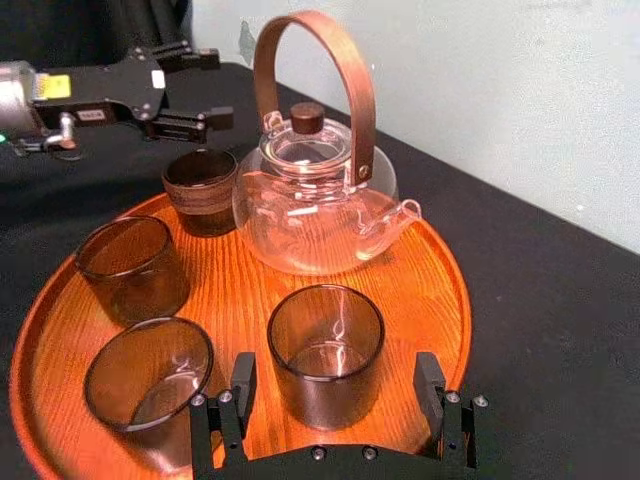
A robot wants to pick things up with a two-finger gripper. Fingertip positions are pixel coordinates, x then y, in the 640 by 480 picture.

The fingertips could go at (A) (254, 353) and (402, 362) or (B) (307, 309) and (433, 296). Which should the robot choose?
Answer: A

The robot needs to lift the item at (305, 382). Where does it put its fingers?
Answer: [[254, 358], [399, 352]]

